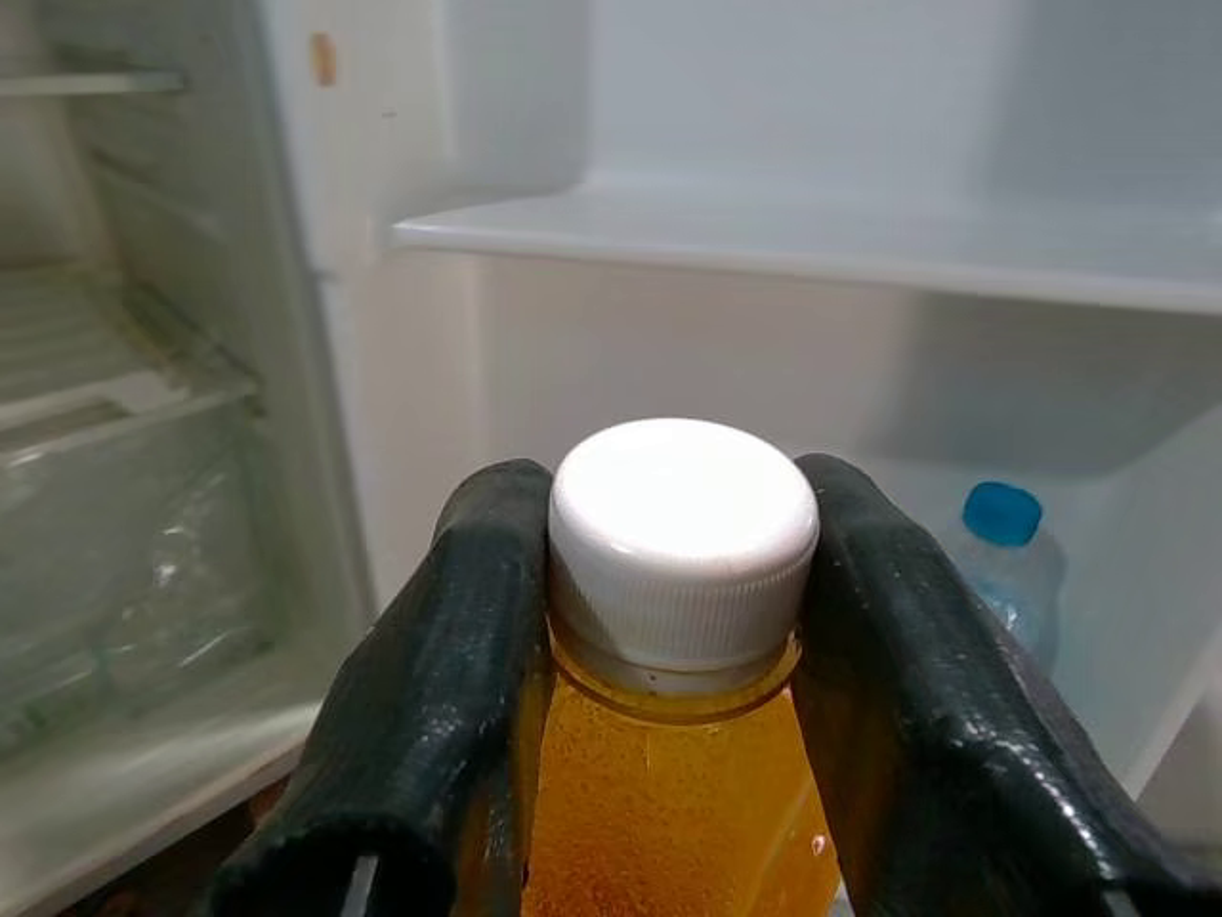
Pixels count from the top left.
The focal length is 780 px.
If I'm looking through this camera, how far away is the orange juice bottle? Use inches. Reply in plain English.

Around 3.5 inches.

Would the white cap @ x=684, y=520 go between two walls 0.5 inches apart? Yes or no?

No

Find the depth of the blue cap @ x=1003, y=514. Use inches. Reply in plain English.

Depth: 12.3 inches.

